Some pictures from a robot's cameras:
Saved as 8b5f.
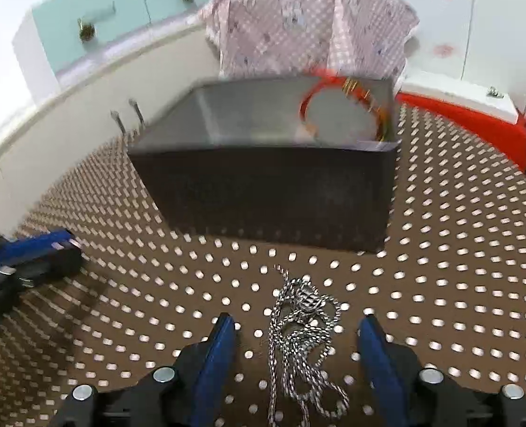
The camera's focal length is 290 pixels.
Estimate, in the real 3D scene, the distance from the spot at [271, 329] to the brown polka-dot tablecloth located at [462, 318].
roughly 0.095 meters
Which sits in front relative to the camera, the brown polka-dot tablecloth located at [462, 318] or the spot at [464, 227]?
the brown polka-dot tablecloth located at [462, 318]
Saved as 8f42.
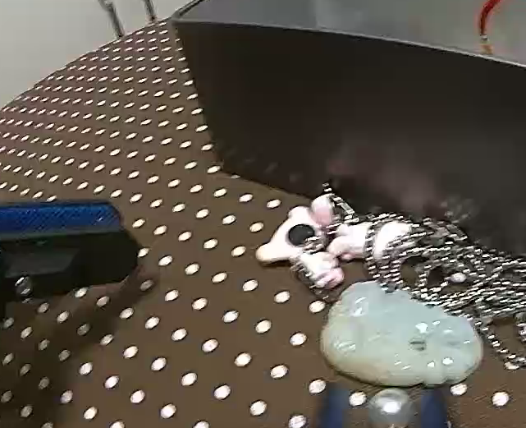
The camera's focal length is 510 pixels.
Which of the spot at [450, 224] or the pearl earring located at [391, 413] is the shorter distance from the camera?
the pearl earring located at [391, 413]
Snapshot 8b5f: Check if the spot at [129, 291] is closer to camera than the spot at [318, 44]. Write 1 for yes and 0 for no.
1
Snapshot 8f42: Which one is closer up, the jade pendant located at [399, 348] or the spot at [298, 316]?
the jade pendant located at [399, 348]
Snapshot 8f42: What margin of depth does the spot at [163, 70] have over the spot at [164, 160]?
roughly 0.067 meters
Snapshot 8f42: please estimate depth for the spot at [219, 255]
roughly 0.174 meters
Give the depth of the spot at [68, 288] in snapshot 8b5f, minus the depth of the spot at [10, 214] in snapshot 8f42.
0.037 meters
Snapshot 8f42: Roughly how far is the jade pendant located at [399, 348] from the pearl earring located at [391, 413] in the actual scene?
roughly 0.019 meters
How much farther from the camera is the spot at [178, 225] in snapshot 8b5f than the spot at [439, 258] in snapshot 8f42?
0.050 meters
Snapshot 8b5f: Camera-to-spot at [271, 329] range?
roughly 0.130 meters
